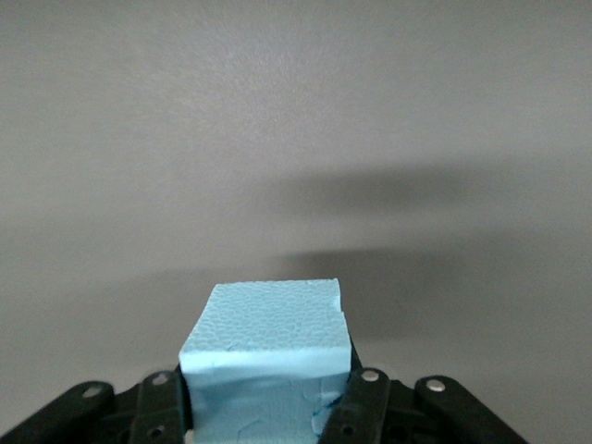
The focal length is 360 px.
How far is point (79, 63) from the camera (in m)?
0.234
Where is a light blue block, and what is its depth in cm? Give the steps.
Location: (265, 353)
Endpoints: (180, 366), (350, 360)
Size in pixels = sqrt((350 - 180)^2 + (366 - 360)^2) = 170 px
Physical size ≈ 5.4 cm
Depth = focal length * physical size / size in pixels = 360 * 5.4 / 170 = 11.4 cm
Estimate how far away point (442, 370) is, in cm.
27.7
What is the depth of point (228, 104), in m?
0.237
